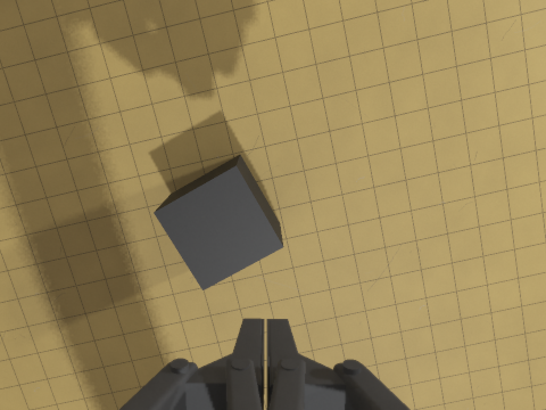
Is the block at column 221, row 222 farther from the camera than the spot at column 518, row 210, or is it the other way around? spot at column 518, row 210
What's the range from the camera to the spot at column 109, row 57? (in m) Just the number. 0.278
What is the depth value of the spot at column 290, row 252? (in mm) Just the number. 307
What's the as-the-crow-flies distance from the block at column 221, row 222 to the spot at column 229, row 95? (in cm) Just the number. 8.1
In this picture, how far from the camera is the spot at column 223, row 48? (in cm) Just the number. 27.9
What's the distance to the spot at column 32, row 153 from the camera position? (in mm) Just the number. 289
